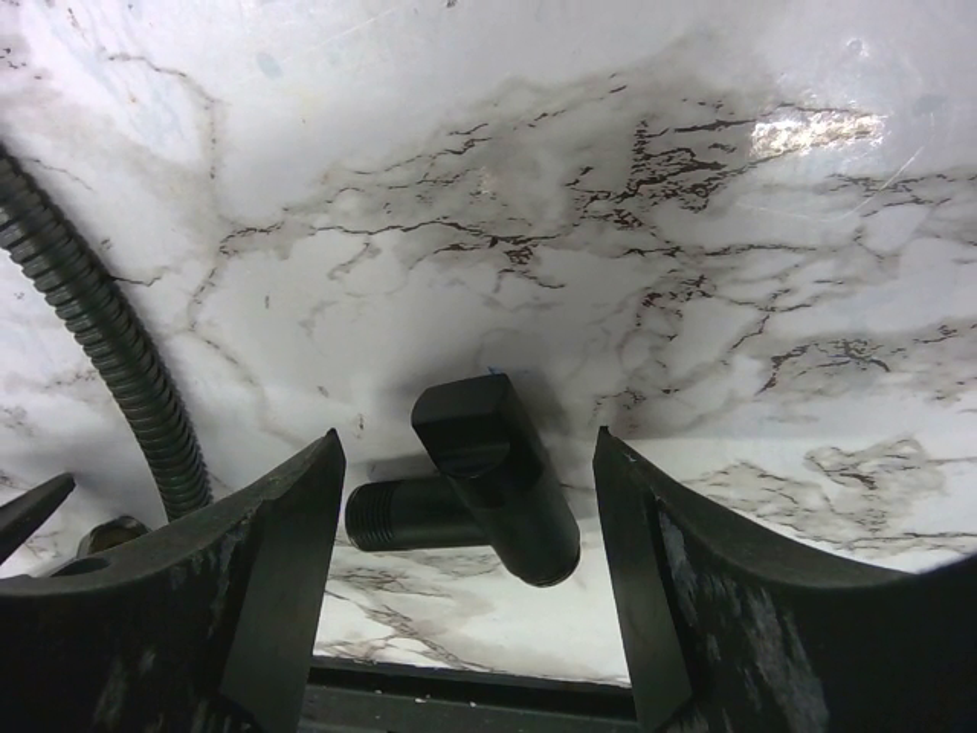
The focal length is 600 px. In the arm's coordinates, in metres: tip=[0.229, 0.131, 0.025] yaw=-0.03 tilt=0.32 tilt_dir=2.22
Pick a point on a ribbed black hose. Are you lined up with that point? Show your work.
Ribbed black hose: at (38, 237)
Spot straight below the gripper: (468, 449)
Offset right in the image ≈ -0.103 m
Offset up in the image ≈ 0.047 m
Image right, in the arm's axes = (cos(yaw), sin(yaw)) = (cos(-0.03), sin(-0.03)) = (1.000, -0.030)
Image up, in the arm's axes = (-sin(yaw), cos(yaw)) = (0.030, 1.000)
Move = offset right * image right + offset up * image up = -0.103 * (1.000, -0.030) + 0.047 * (0.030, 1.000) = (-0.102, 0.050) m
Target = tip + move = (0.229, 0.131) + (-0.102, 0.050) = (0.127, 0.181) m
Distance to move = sqrt((-0.102)^2 + 0.050^2) = 0.114 m
Lined up (within 0.02 m)? 0.114 >= 0.02, so no
